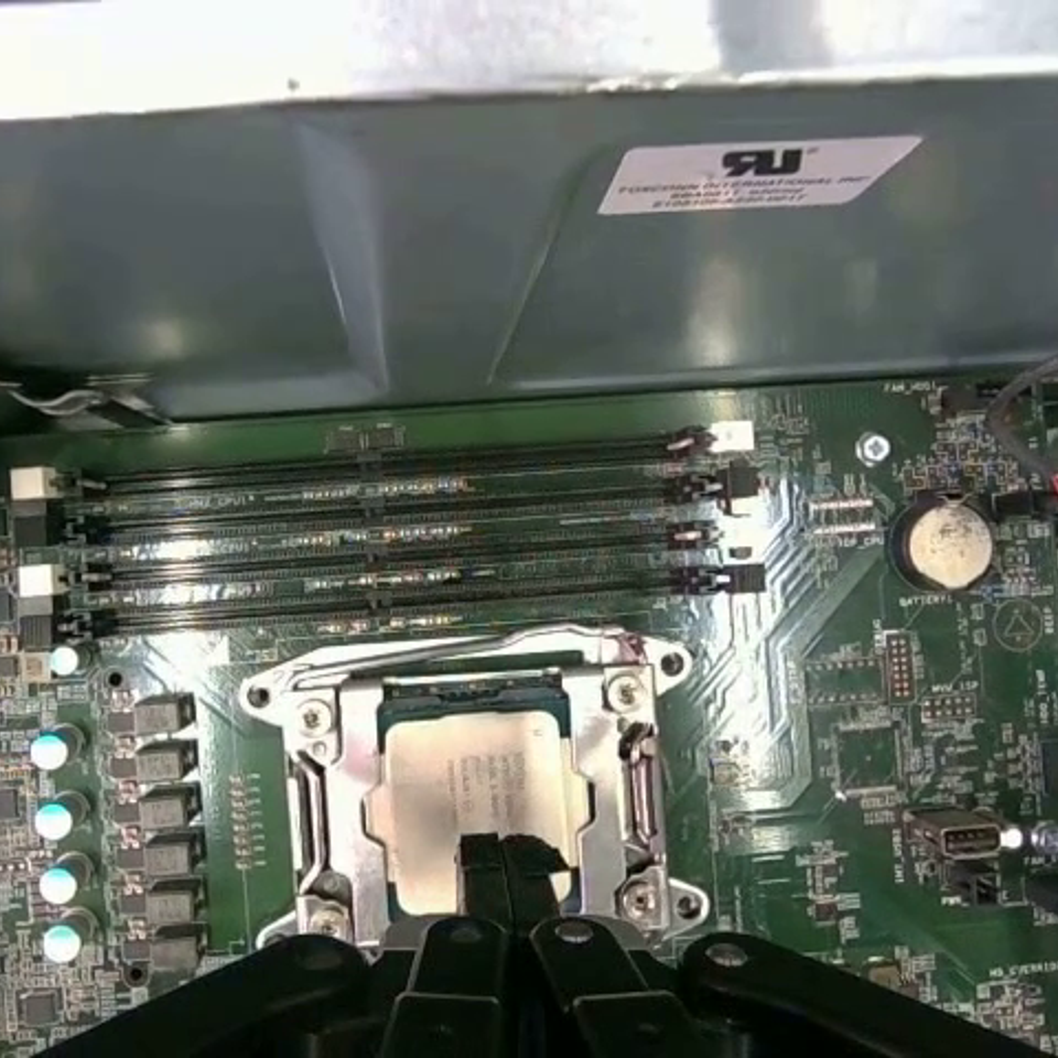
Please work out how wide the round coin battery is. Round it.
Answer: Close to 2 centimetres.
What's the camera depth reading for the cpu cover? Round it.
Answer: The cpu cover sits about 19 centimetres away.
